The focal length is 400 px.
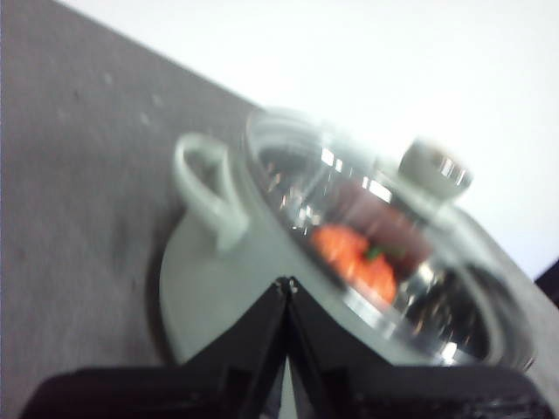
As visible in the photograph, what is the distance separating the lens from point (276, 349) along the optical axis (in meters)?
0.103

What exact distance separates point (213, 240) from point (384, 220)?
0.571ft

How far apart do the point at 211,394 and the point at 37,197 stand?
1.041ft

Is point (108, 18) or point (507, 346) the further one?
point (108, 18)

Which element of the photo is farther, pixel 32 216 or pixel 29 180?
pixel 29 180

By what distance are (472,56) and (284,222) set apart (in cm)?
82.5

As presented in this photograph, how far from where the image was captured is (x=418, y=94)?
88.1 centimetres

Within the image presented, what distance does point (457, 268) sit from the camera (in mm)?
350

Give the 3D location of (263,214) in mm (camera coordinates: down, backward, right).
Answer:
(2, -207, -12)

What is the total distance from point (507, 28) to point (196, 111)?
665 millimetres

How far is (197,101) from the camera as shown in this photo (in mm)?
648

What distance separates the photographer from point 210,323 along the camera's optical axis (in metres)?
0.225

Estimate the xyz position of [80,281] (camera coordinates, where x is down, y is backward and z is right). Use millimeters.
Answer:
(49, -275, -141)

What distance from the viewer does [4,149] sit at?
0.328 m

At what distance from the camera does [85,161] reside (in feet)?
1.232

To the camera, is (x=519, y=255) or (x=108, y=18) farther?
(x=519, y=255)

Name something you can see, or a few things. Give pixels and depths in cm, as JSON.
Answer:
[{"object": "orange pumpkin", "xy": [354, 257], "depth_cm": 30.2}, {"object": "lid", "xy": [384, 236], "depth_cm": 33.9}, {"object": "steamer", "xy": [219, 289], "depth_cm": 22.2}]

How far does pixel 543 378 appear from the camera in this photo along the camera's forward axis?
588mm
